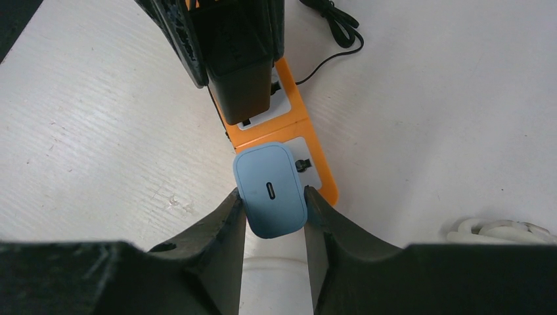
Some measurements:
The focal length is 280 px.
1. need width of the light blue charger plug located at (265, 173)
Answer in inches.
approximately 1.0 inches
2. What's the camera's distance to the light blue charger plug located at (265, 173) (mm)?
approximately 126 millimeters
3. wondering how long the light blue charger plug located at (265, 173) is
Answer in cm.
approximately 4.2 centimeters
